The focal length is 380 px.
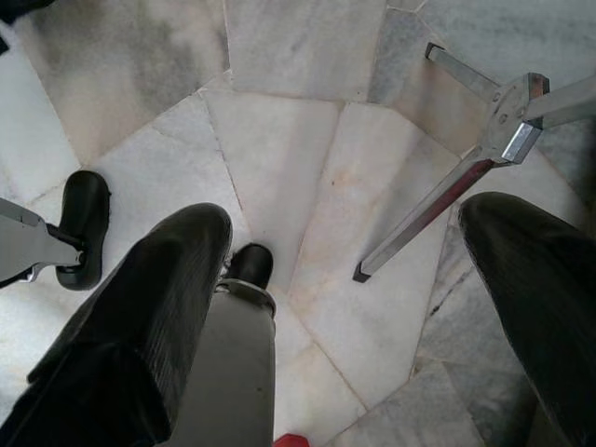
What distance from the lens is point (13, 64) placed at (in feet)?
1.963

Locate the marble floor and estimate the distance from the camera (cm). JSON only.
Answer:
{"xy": [307, 141], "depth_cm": 64.3}

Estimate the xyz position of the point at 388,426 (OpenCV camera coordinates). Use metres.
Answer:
(0.163, 0.379, 0.687)

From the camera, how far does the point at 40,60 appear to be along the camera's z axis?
0.601 meters

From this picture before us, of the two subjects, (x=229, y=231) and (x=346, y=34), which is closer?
(x=229, y=231)

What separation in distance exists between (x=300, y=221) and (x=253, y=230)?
3.24 inches

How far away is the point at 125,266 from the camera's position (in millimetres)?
69

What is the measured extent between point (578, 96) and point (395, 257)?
1.373 feet

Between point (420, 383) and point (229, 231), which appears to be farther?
point (420, 383)

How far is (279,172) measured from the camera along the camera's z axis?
64.4 cm

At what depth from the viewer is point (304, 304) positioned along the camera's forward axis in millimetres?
664

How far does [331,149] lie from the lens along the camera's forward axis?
647mm

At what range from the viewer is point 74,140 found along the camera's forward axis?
61.6 cm

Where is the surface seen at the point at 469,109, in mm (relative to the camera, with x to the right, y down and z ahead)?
(298, -195, 656)

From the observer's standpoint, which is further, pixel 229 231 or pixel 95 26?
pixel 95 26

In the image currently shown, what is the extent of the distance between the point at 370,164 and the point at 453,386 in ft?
1.441

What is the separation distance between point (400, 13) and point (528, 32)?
230 mm

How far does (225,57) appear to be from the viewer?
2.037ft
